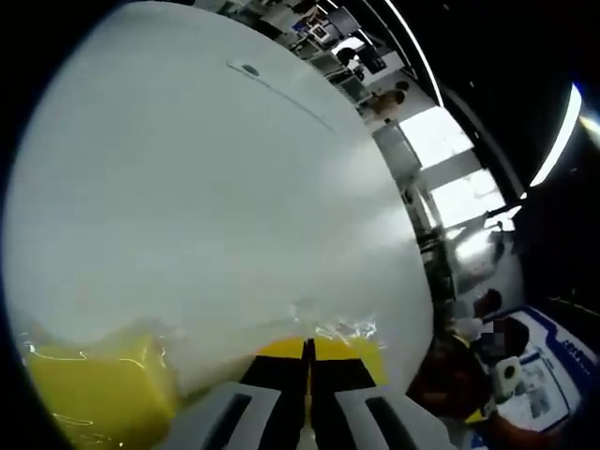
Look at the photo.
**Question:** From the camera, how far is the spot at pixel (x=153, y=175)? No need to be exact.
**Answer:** 4 in.

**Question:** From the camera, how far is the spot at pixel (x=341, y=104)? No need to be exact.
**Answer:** 24 in.

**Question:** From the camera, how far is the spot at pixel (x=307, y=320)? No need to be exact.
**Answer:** 6 in.

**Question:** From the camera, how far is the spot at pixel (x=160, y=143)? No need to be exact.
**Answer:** 4 in.

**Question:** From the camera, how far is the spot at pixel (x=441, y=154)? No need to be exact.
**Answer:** 139 in.

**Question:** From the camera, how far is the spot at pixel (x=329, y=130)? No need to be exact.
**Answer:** 14 in.

